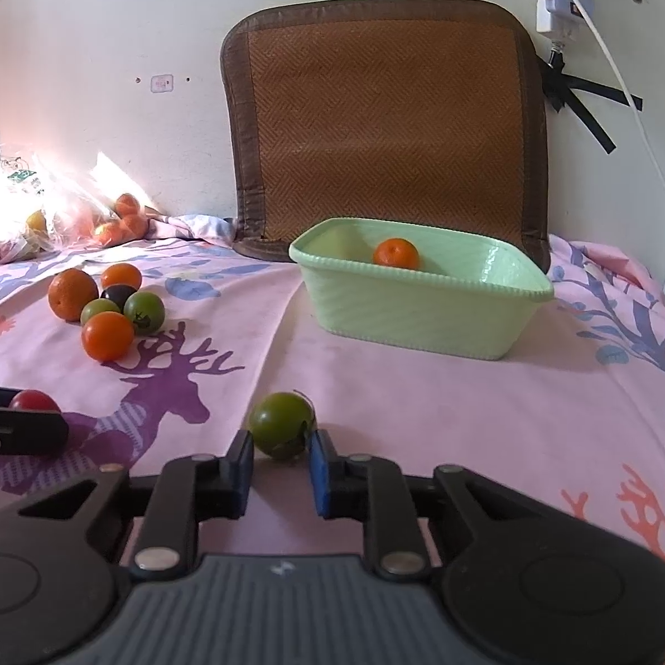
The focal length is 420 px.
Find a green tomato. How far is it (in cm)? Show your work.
Position in the image: (281, 425)
Opposite edges: (267, 455), (294, 391)
Span in the image = sqrt((294 - 267)^2 + (455 - 391)^2) = 69 px
Real span ≈ 2.6 cm
Distance = focal length * real span / span in the image = 420 * 2.6 / 69 = 15.8 cm
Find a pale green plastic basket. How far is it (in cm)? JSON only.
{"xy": [423, 313], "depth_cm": 23.4}
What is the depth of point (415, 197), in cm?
45.4
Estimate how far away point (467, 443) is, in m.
0.177
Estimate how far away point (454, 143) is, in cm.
41.0
